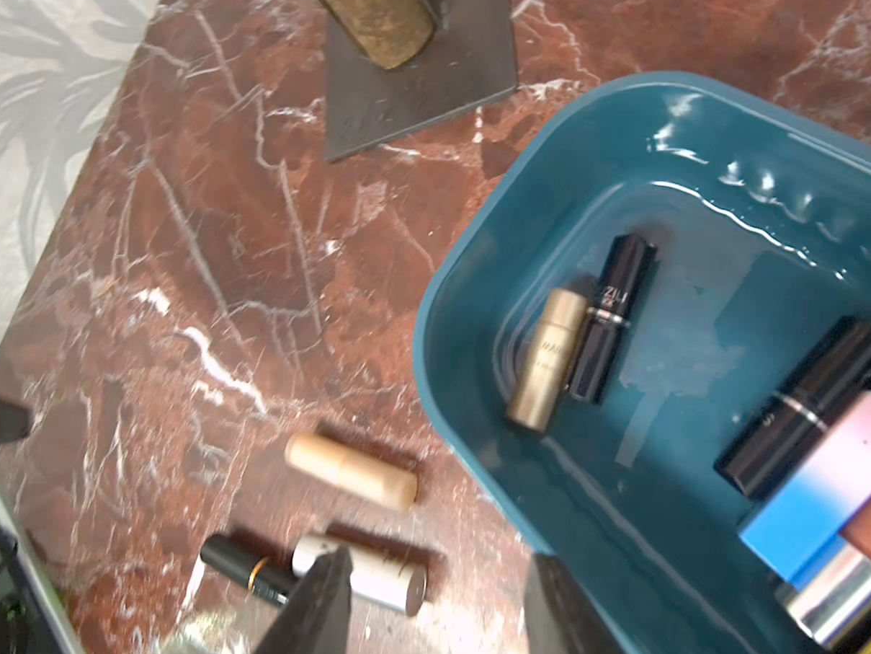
Question: Tell me whether the jaws would still fall short of the dark lipstick near (615, 318) once pushed 50 millimetres along their axis.
Answer: yes

Question: Please check if the fingers are aligned to the gold lipstick near (548, 360) within 30 millimetres.
Answer: no

Question: Identify whether the dark lipstick near (615, 318) is left or right of the gripper in the image.
Answer: right

Question: Forward gap along the gripper's axis between gripper tips and the gold lipstick near (548, 360) in millimeters?
Answer: 132 millimetres

Question: From where this photo was taken, how far away is the storage box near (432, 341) in millimeters?
Answer: 219 millimetres

Question: What is the lateral distance, with direction, from the gripper tips to the storage box in millimeters?
Answer: left by 2 millimetres

